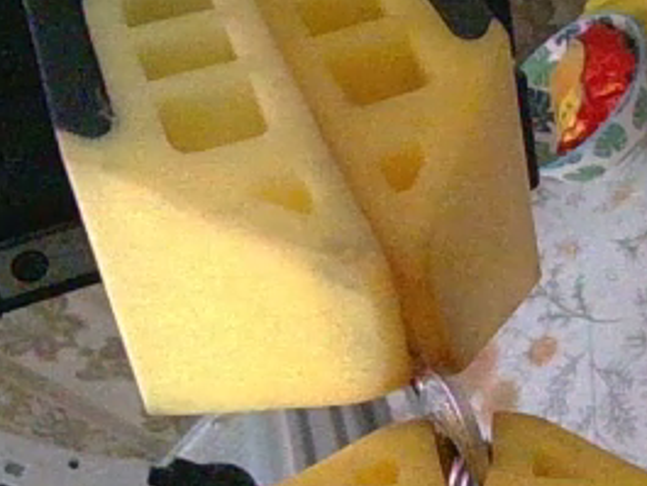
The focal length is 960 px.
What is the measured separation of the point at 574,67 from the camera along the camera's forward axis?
1.814 feet

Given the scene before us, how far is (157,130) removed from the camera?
0.327ft

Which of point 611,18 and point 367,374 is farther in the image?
point 611,18

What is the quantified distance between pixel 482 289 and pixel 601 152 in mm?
466

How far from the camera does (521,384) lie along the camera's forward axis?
21.56 inches

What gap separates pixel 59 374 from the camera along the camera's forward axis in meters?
0.810

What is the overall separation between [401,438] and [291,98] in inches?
1.43

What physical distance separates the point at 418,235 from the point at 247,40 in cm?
3.5

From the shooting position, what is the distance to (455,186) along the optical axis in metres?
0.093

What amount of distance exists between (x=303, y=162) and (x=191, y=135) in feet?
0.050

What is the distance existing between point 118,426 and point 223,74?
773 mm

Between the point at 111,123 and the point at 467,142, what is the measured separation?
0.037 meters

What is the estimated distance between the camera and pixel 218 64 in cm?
10.7

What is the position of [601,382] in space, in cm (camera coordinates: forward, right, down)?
(49.8, 14.6, 7.3)

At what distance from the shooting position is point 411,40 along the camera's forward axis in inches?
4.24

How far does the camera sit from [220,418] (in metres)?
0.812

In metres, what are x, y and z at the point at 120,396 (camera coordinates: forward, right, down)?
(0.830, -0.163, 0.122)

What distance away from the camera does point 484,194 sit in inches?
3.87

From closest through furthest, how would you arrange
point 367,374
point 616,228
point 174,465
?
1. point 367,374
2. point 174,465
3. point 616,228

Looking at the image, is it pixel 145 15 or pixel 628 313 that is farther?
pixel 628 313

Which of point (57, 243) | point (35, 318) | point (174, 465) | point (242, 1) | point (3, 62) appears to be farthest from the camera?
point (35, 318)

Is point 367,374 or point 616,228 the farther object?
point 616,228

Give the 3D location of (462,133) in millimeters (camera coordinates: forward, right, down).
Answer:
(97, 14, -11)
